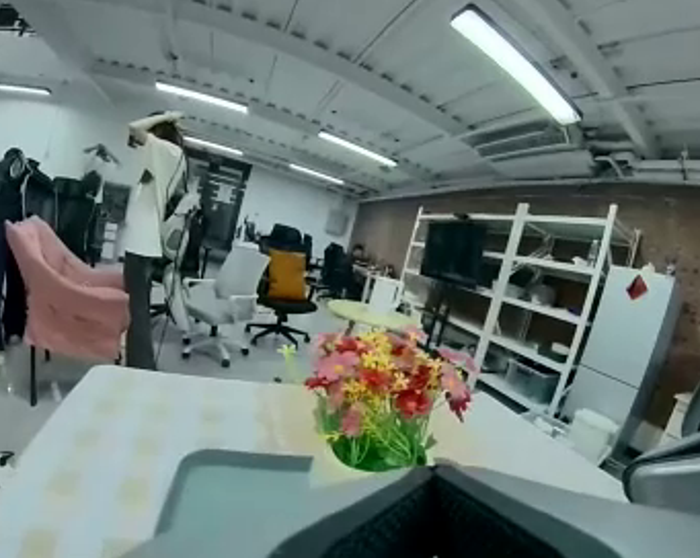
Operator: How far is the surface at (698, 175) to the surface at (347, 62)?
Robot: About 3.39 m.
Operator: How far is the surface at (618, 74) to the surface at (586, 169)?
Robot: About 1.22 m.
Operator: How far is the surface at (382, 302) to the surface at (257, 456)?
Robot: About 1.65 m.
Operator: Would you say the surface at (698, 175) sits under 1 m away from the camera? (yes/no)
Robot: No.
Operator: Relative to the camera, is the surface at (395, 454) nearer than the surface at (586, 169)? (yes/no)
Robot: Yes.
